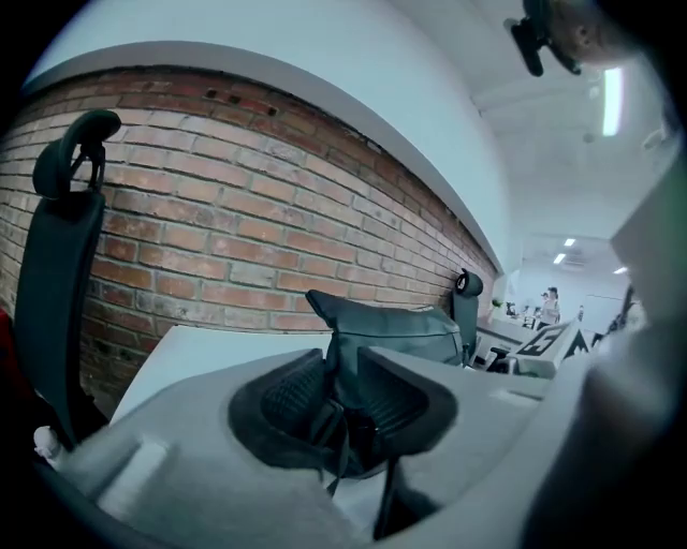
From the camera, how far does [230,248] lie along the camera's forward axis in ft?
1.130

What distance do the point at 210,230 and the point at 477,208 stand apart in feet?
3.946

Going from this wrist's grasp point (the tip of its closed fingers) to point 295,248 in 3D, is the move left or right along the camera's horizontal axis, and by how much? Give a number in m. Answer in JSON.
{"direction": "left", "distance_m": 0.140}

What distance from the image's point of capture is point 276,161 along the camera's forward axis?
365mm

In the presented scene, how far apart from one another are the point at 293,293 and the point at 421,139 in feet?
2.178

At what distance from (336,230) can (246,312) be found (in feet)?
1.143

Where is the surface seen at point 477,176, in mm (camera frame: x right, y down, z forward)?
(780, -561, 709)

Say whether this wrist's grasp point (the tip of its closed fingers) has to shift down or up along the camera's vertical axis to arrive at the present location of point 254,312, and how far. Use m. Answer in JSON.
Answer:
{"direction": "down", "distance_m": 0.056}

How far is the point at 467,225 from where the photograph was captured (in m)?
0.890

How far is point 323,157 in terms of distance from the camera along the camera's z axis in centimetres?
42.9

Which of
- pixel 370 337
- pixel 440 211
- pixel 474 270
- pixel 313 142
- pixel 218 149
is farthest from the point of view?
pixel 474 270

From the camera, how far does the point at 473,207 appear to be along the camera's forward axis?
72.3 centimetres

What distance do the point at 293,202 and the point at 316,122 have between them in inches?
11.03

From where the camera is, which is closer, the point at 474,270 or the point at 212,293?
the point at 212,293

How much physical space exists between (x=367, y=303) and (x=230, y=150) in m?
0.640

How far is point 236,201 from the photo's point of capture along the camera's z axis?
33.5cm

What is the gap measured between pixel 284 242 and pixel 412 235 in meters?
0.542

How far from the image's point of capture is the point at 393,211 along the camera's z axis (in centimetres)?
60.1

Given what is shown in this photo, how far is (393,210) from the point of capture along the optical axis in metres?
0.600

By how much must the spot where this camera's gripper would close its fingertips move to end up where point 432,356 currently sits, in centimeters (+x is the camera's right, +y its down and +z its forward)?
(11.1, 6.2, 7.9)

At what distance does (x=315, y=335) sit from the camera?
49.6 cm

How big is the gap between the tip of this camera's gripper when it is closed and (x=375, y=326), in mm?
56

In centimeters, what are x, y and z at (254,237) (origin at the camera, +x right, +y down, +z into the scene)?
(-22.3, -8.6, 37.2)

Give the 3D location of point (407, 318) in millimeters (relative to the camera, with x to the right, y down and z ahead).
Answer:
(88, 66, 213)

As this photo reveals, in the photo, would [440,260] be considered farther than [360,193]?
Yes

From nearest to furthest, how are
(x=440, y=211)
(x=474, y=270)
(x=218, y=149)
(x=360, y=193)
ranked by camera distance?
(x=218, y=149) < (x=360, y=193) < (x=440, y=211) < (x=474, y=270)

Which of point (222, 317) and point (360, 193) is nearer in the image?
point (222, 317)
